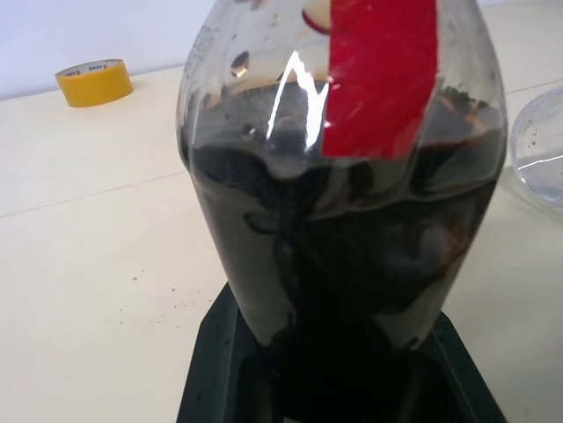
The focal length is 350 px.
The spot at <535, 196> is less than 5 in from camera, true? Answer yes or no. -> No.
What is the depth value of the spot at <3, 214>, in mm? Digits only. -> 249
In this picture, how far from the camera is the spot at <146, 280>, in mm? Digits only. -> 184
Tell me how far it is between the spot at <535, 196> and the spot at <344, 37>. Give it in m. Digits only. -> 0.183
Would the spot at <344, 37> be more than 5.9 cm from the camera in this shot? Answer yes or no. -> Yes.
